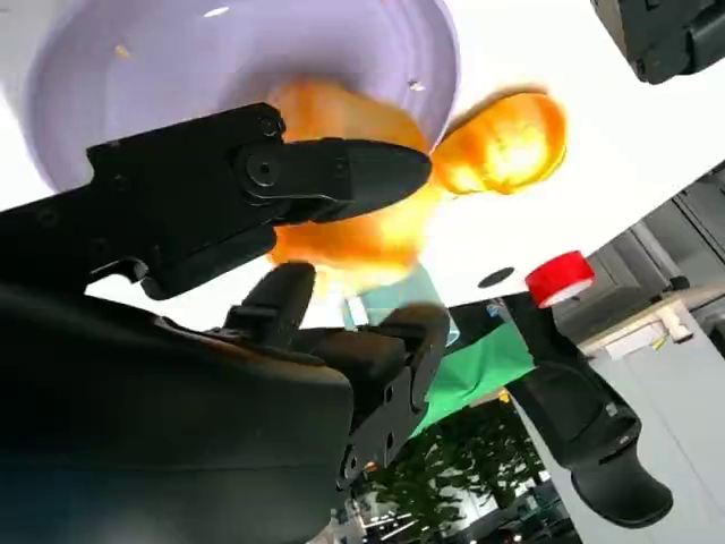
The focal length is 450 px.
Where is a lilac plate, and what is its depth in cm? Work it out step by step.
Pixel: (129, 67)
Endpoints: (26, 100), (456, 47)
Size in the image = √((456 − 26)² + (100 − 47)²) = 433 px
Physical size ≈ 18.2 cm
Depth = focal length × physical size ÷ size in the image = 450 × 18.2 ÷ 433 = 18.9 cm
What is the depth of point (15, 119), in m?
0.187
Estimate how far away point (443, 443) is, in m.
3.895
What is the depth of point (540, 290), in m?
0.690
